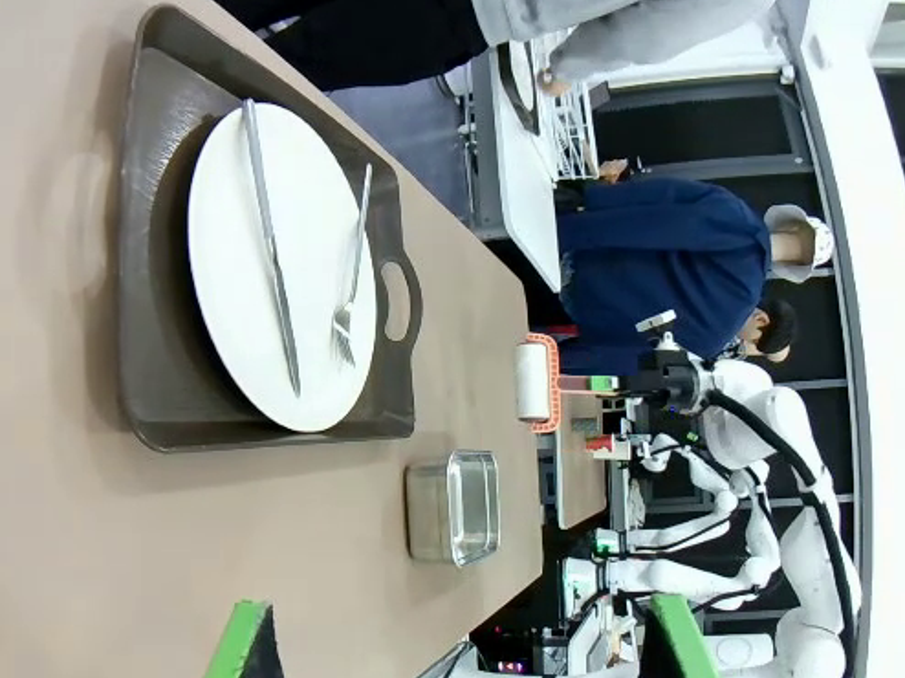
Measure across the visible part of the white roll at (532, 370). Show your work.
Real size ≈ 10.3 cm
Edges: (531, 343), (534, 420)
Apparent size = √((534 - 531)² + (420 - 343)²) = 77 px
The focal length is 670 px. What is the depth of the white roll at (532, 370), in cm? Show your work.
Distance = focal length × real size / apparent size = 670 × 10.3 / 77 = 89.6 cm
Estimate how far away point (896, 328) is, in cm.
342.1
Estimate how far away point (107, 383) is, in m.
0.339
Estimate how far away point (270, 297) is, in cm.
46.9
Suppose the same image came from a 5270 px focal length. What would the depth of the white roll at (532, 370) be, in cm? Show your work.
Distance = focal length × real size / apparent size = 5270 × 10.3 / 77 = 704.9 cm
